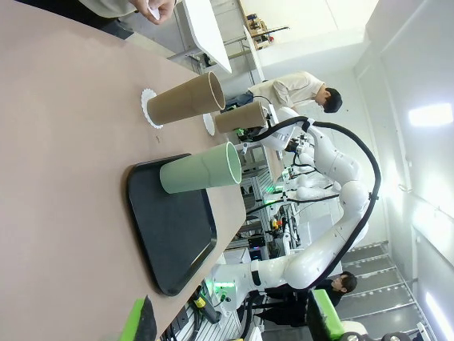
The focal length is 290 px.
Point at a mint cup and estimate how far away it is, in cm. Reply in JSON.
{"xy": [216, 167], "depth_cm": 54.8}
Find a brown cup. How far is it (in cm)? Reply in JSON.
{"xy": [198, 96], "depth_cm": 55.9}
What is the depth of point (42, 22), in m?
0.34
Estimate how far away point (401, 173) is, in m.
3.78
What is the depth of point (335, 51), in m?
3.63
